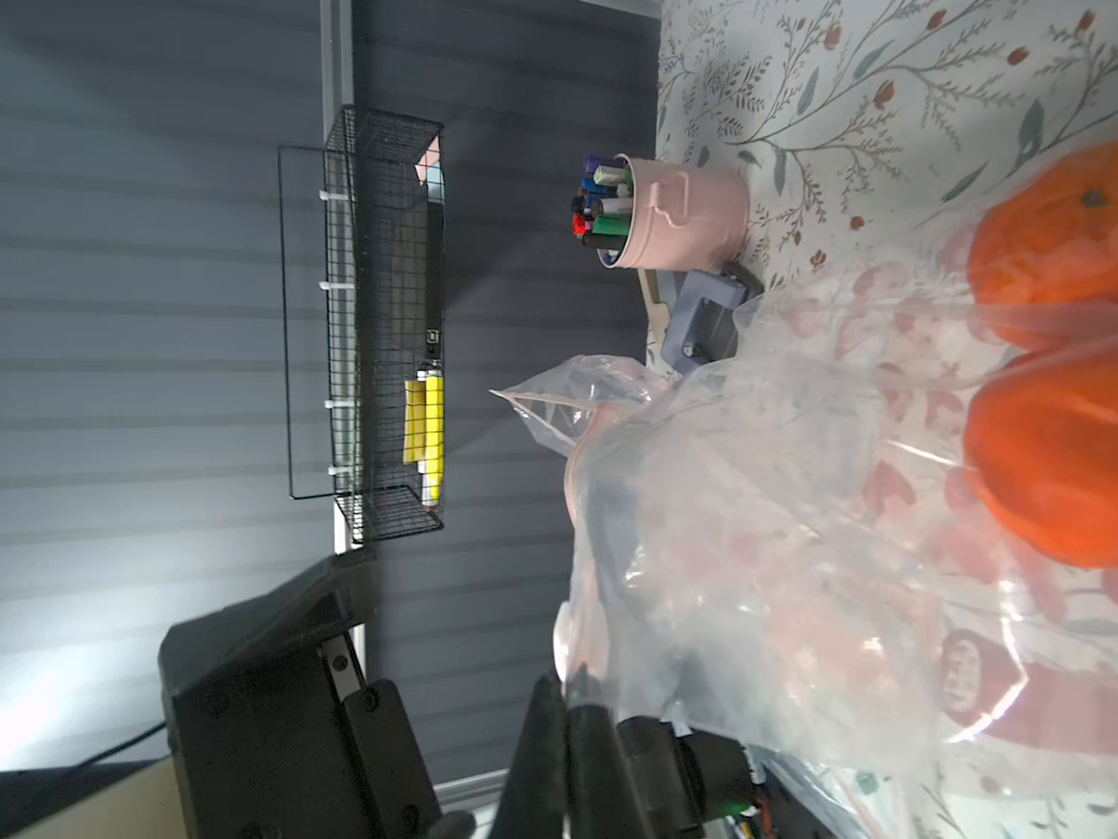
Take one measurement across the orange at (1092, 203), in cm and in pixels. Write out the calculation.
True size ≈ 5.7 cm
Edge pixels: (1090, 300), (1094, 146)
Apparent size = √((1094 − 1090)² + (300 − 146)²) = 154 px
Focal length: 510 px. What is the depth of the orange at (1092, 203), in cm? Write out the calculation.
Distance = focal length × true size / apparent size = 510 × 5.7 / 154 = 18.9 cm
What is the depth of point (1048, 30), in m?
0.252
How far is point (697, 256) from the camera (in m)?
0.481
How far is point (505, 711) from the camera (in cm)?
71.6
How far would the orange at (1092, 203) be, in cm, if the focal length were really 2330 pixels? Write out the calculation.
Distance = focal length × true size / apparent size = 2330 × 5.7 / 154 = 86.2 cm
